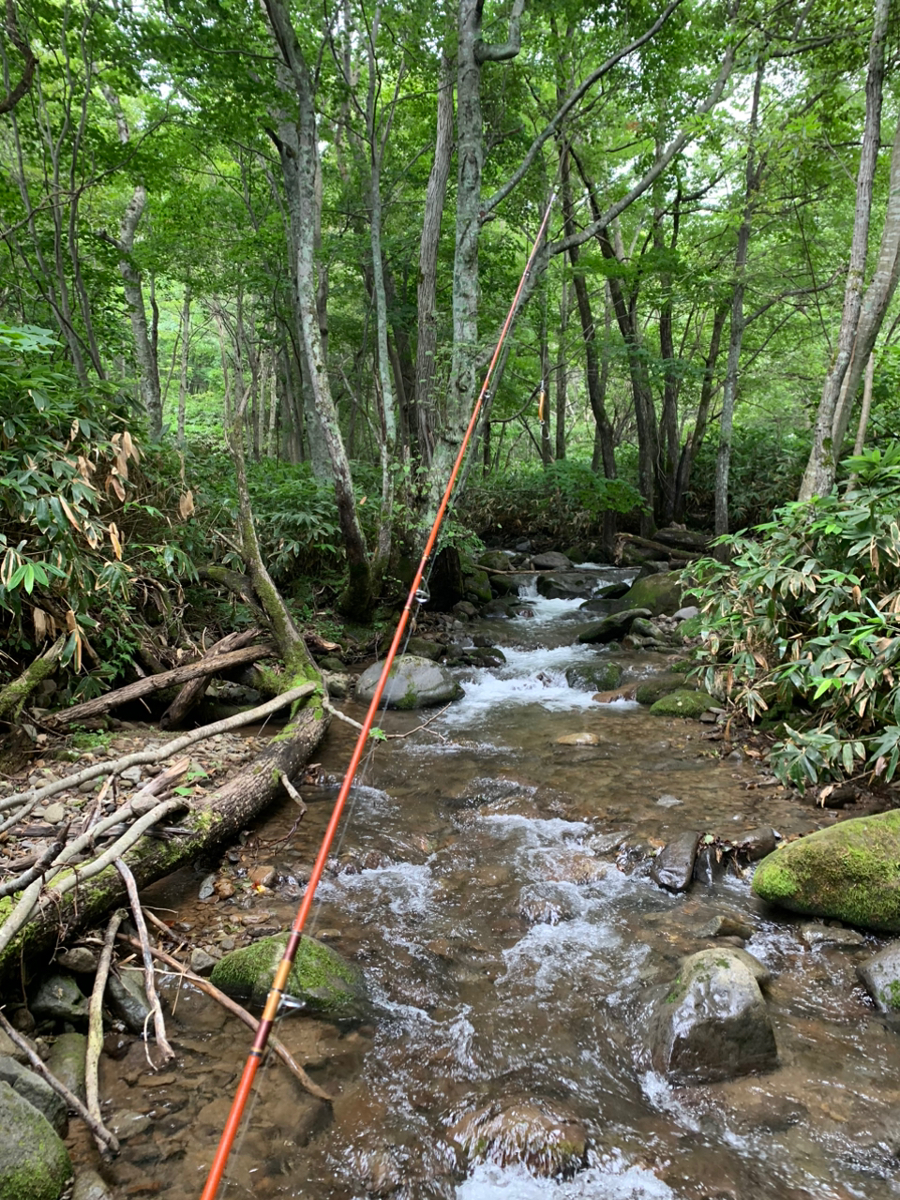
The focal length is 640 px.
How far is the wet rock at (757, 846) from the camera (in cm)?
439.8
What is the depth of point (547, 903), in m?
3.977
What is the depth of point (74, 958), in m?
2.969
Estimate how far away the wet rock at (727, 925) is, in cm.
367.8
